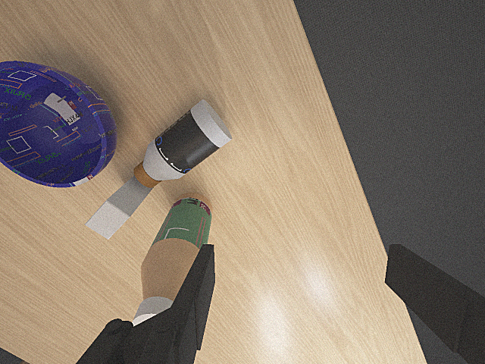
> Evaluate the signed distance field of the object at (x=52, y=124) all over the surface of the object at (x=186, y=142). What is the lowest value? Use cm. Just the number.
2
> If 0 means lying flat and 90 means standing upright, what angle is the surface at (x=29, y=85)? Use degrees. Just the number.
60
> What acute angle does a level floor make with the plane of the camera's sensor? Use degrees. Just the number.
24
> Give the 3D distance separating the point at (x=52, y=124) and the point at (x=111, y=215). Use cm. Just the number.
13
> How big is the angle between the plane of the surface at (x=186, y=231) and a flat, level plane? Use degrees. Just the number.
90
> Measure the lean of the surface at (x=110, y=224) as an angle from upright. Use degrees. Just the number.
90
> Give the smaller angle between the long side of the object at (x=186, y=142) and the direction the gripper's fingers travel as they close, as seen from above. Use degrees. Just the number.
36
